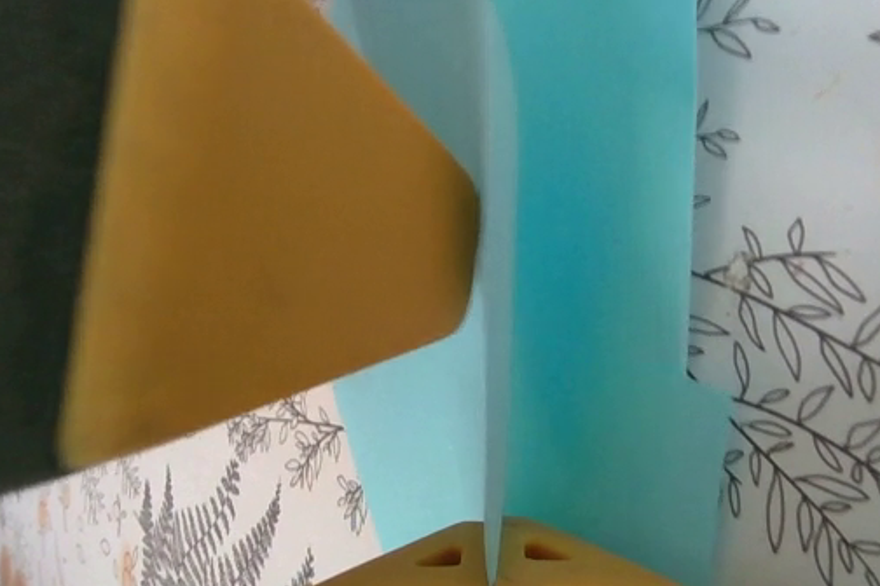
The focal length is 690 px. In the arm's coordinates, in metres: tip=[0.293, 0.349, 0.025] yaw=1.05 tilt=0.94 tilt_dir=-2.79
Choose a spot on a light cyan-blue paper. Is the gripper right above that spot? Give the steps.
Light cyan-blue paper: at (613, 436)
Spot straight below the gripper: (542, 543)
Gap right in the picture ≈ 0.015 m
Gap up in the picture ≈ 0.017 m
Picture right, in the arm's axes = (cos(yaw), sin(yaw)) = (cos(1.05), sin(1.05)) = (0.498, 0.867)
Picture up, in the arm's axes = (-sin(yaw), cos(yaw)) = (-0.867, 0.498)
Move = gap right × picture right + gap up × picture up = 0.015 × (0.498, 0.867) + 0.017 × (-0.867, 0.498) = (-0.007, 0.021) m
New position = tip + move = (0.293, 0.349) + (-0.007, 0.021) = (0.286, 0.370) m
Distance to move = √((-0.007)² + 0.021²) = 0.022 m
Lined up (within 0.02 m)? 0.022 ≥ 0.02, so no
